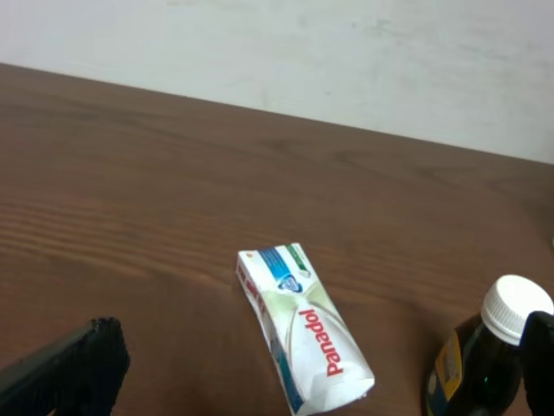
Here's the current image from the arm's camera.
Prompt: Would the hand remain short of the white cap following a 19 centimetres forward move along its axis?
Response: no

Prompt: Measure the sideways offset of the white cap from the jaws. Answer in cm. Tell me briefly.
Response: Taken left-right from the claw, the white cap is located 10.2 centimetres right.

